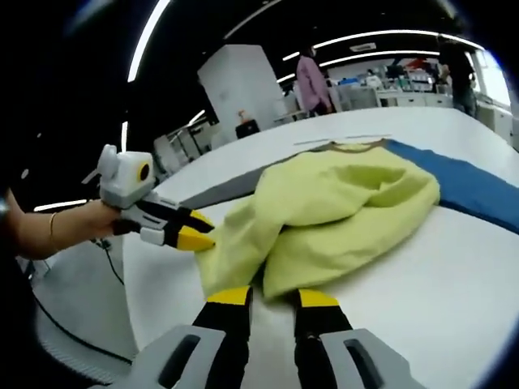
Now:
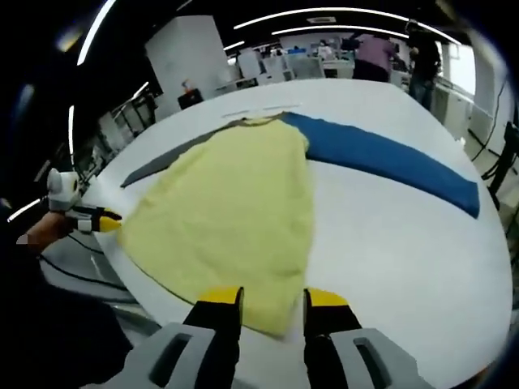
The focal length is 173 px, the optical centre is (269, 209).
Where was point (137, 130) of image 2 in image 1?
[193, 155]
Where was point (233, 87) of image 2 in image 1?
[290, 120]
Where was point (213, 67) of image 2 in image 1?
[268, 99]
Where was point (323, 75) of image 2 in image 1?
[380, 105]
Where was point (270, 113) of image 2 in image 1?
[360, 140]
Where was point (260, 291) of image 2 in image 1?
out of view
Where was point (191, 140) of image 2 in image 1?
[259, 170]
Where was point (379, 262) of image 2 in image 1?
out of view
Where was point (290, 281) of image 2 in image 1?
out of view
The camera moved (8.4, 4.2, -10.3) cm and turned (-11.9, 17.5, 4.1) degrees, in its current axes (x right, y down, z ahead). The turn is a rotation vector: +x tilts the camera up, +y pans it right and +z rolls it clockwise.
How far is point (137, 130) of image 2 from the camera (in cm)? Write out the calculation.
Same point in image 1: (193, 155)
Lens distortion: too large to triangulate
Depth by eye ≈ 360.9 cm
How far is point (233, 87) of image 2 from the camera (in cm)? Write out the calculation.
Same point in image 1: (290, 120)
Lens distortion: too large to triangulate
Depth by eye ≈ 231.2 cm
